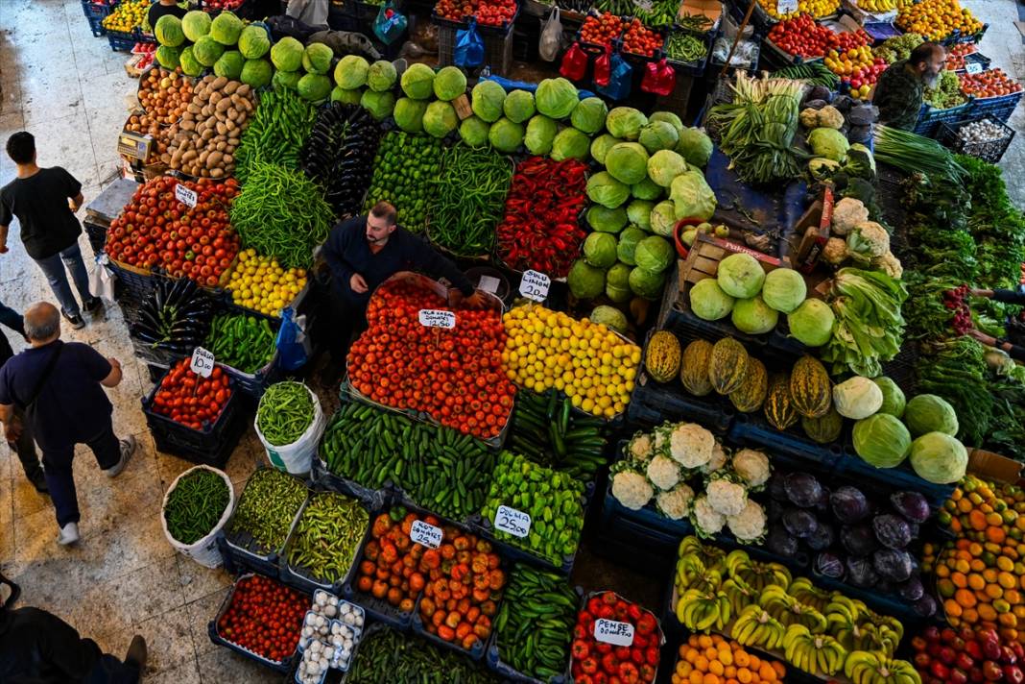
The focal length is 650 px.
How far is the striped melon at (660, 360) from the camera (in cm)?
393.2
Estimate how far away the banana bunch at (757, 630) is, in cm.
353.3
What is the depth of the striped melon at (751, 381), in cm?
379.3
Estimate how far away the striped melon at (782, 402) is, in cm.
374.6
